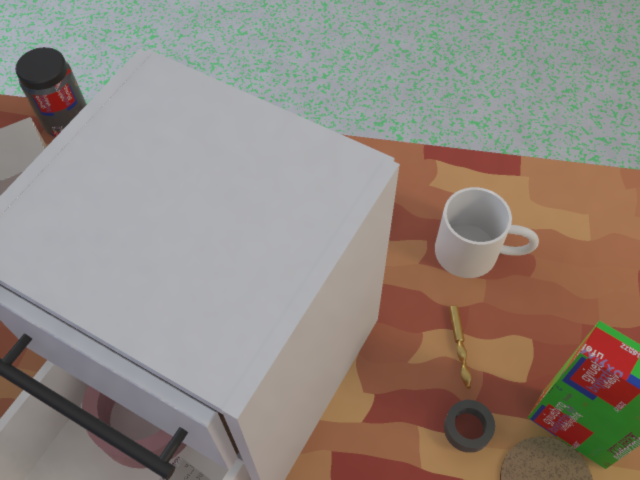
Operator: Check the photo: how much farther is point (486, 139) than point (589, 472)? Use a full sentence.
Robot: From the camera, point (486, 139) is more distant than point (589, 472) by 1.324 m.
Operator: is point (291, 13) nearer to camera compared to the jar at (50, 88)
Robot: No.
Operator: Please compute the straight-line distance between the jar at (50, 88) and point (589, 472). Use a full sentence.
Robot: Taking depth into account, the jar at (50, 88) and point (589, 472) are 0.735 m apart.
Operator: Range to the mug at (477, 225)? Use a full sentence.
Robot: The mug at (477, 225) has a depth from the camera of 0.861 m.
Operator: What distance separates point (37, 211) from the camera? Use a full sentence.
Robot: Looking through the camera, point (37, 211) is about 0.539 m away.
